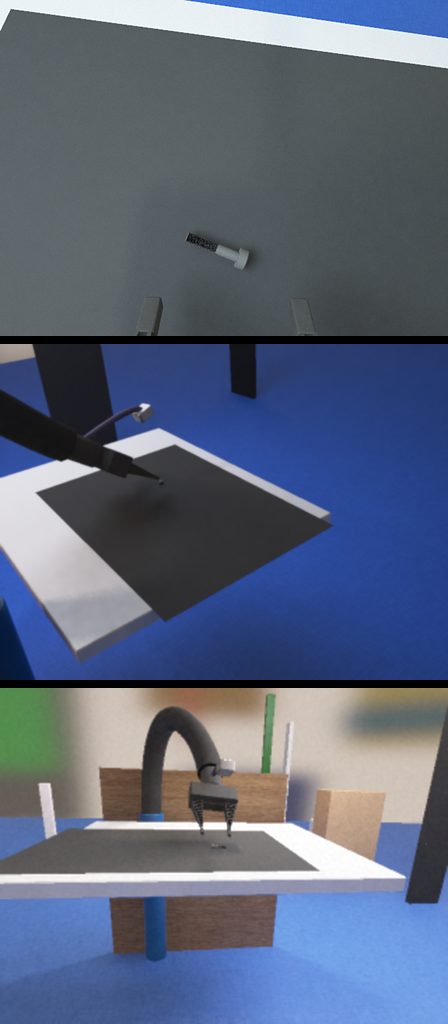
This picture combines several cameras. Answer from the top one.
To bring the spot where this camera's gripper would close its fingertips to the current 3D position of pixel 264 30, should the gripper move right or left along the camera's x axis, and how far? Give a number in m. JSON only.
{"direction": "right", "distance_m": 0.032}

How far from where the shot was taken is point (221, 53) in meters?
0.211

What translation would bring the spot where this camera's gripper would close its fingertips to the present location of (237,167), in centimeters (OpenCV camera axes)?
(0.8, -6.3, 5.5)

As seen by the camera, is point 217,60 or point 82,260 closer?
point 82,260

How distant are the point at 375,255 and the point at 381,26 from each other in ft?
4.047

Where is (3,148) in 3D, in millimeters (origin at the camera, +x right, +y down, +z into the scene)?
(-140, -12, 171)

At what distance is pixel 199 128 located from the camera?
18.8 cm

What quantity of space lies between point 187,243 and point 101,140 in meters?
0.089

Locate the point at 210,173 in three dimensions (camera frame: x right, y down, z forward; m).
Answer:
(-0.009, 0.004, 0.177)

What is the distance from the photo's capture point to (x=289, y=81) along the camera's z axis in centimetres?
20.8

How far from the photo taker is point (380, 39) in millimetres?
232

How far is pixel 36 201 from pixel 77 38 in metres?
0.125

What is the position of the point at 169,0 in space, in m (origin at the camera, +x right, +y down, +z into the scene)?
(-0.045, -0.140, 0.226)

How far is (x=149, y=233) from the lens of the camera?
6.36 inches

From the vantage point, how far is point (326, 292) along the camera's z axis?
0.159 meters

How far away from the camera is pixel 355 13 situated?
3.603 feet

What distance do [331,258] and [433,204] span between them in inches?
3.31

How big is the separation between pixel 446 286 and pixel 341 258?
0.221ft

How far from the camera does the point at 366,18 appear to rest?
1095 mm

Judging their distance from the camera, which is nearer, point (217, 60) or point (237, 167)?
point (237, 167)

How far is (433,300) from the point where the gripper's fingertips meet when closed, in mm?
132

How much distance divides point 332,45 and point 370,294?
188 mm

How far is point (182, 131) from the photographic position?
18.6 cm

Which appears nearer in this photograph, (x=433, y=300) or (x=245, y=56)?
(x=433, y=300)
